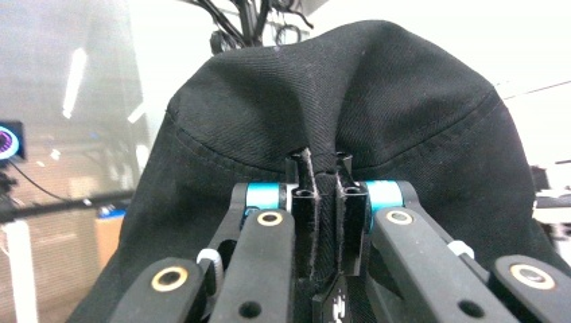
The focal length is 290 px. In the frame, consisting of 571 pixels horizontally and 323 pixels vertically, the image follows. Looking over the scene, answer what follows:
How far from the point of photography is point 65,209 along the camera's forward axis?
103.8cm

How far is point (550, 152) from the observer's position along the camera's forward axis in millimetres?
1378

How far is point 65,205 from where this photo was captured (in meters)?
1.040

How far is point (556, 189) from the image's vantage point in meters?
1.439

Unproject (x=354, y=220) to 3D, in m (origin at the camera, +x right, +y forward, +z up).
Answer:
(0.020, 0.085, -0.017)

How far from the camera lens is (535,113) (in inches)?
56.05

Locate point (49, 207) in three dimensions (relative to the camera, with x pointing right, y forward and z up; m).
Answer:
(-0.823, 1.011, -0.164)

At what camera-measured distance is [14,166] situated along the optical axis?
934 mm

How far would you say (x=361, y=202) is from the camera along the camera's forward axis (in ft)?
0.274

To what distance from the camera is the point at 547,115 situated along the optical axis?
138.9 cm
